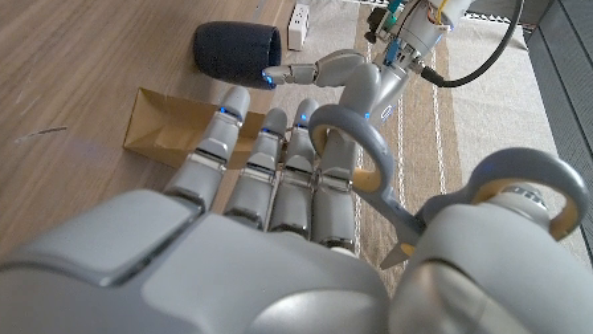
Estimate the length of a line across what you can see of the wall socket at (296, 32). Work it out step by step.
Physical size: about 16.5 cm
Edges: (294, 51), (300, 5)
Size in pixels = sqrt((300 - 294)^2 + (51 - 5)^2) = 46 px
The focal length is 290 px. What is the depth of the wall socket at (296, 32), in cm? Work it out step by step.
Depth = focal length * physical size / size in pixels = 290 * 16.5 / 46 = 104.0 cm
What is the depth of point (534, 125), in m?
0.873
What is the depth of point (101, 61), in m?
0.254
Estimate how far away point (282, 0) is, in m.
0.847
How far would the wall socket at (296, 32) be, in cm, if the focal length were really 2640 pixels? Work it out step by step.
Depth = focal length * physical size / size in pixels = 2640 * 16.5 / 46 = 947.0 cm
